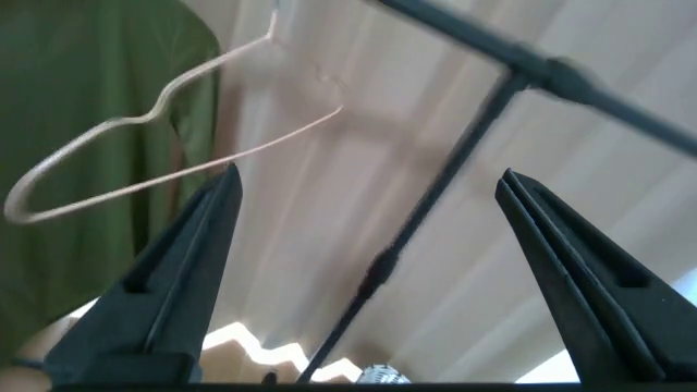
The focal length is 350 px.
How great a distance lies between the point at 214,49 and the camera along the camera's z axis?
2.036 ft

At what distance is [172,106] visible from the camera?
2.219 feet

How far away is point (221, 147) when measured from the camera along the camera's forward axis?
0.773 meters

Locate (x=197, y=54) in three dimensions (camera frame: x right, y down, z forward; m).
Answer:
(-0.264, -0.249, 0.621)

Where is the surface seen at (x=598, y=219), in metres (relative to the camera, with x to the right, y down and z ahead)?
(0.529, 0.049, 0.740)

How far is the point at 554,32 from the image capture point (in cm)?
59.8

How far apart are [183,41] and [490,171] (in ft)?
2.078

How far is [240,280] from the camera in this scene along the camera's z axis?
107.8 centimetres

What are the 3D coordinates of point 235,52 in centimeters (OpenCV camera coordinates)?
(-19.9, -25.7, 63.1)

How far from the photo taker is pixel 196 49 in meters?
0.616

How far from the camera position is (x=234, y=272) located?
105.3 cm

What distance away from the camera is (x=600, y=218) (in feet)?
2.428

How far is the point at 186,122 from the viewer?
27.68 inches
